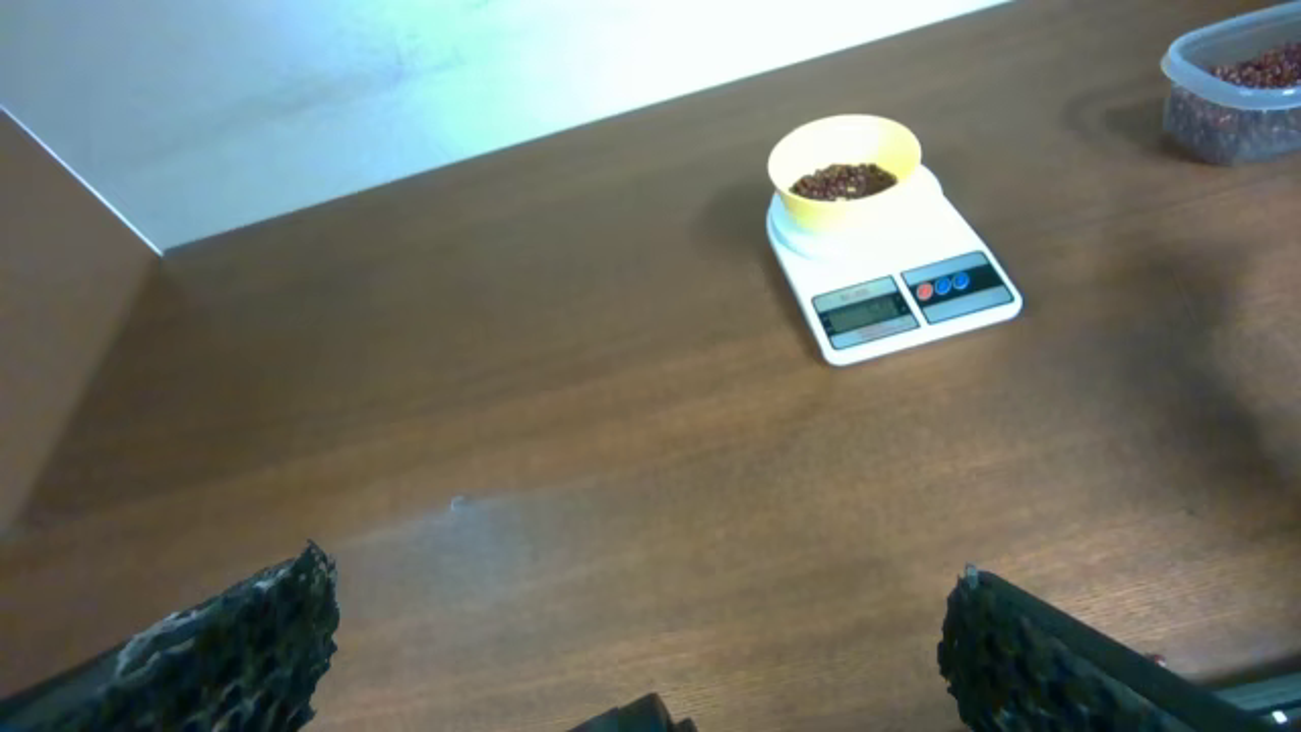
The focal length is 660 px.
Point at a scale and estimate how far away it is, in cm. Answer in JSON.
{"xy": [901, 283], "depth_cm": 51.9}
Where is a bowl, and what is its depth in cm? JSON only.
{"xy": [846, 139], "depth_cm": 57.4}
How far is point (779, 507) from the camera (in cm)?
44.2
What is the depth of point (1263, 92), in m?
0.493
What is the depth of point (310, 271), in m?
0.743
